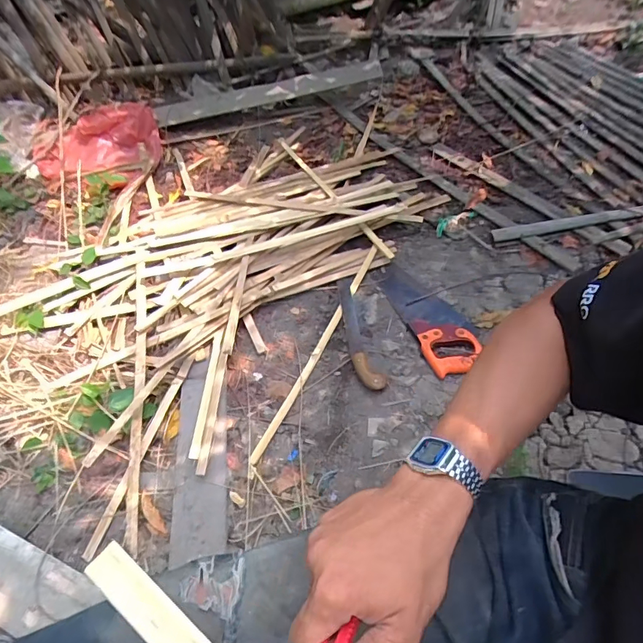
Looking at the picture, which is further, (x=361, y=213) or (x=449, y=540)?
(x=361, y=213)

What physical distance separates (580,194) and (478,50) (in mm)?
854

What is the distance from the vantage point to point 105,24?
4.466 ft

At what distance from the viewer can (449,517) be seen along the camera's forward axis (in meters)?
0.305

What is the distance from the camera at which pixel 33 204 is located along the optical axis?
131.5 cm

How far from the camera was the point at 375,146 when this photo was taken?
1.355m

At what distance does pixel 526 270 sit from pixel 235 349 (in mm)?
691

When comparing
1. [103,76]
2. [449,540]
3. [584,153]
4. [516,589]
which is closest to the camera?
[449,540]

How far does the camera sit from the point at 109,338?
1017 millimetres

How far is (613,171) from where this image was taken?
3.900 feet

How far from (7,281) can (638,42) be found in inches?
85.09

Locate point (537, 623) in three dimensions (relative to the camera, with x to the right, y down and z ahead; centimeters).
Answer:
(17.9, 25.1, 36.7)

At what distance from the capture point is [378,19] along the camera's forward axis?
1.483m

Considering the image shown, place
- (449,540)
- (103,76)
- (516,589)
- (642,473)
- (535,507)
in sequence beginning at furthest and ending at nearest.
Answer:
(103,76), (642,473), (535,507), (516,589), (449,540)

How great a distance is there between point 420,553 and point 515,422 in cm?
13.5

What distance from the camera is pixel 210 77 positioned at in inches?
58.42

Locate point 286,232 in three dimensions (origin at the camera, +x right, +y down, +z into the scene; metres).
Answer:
(-0.087, -0.221, 1.103)

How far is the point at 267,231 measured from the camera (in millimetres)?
1105

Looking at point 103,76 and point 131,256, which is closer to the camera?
point 131,256

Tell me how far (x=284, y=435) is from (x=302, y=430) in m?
0.038

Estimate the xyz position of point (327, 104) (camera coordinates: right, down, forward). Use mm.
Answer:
(21, -724, 1474)

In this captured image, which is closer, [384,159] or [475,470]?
[475,470]

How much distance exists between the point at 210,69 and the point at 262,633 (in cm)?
156.1
